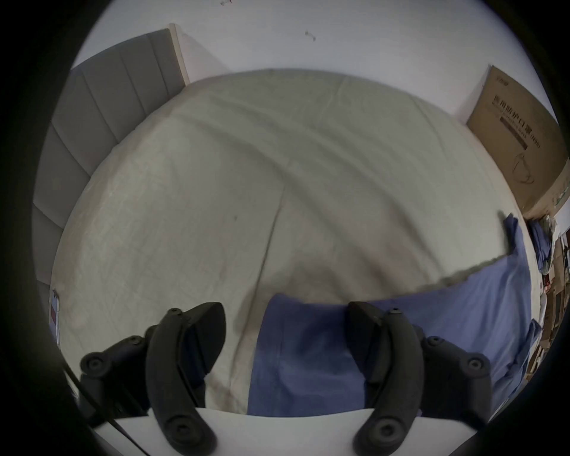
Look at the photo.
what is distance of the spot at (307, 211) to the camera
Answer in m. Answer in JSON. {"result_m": 0.153}
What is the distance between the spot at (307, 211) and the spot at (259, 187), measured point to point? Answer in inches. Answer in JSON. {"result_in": 2.2}
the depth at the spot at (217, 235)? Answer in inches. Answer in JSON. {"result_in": 5.7}
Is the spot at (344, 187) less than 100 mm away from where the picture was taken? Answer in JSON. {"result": false}
